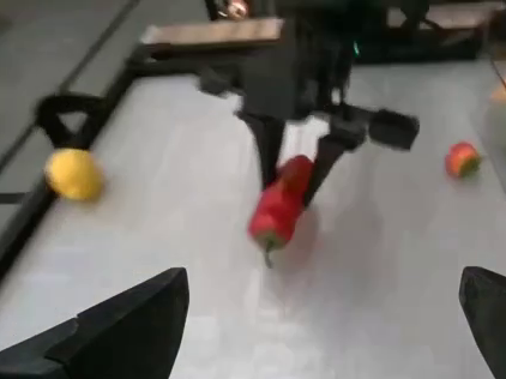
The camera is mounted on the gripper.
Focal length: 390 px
Answer true or false: the red pepper located at 281,203 is to the right of the yellow lemon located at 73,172. True
Which thirds line would the yellow lemon have to cross the centre of the frame to reach: right or left? Right
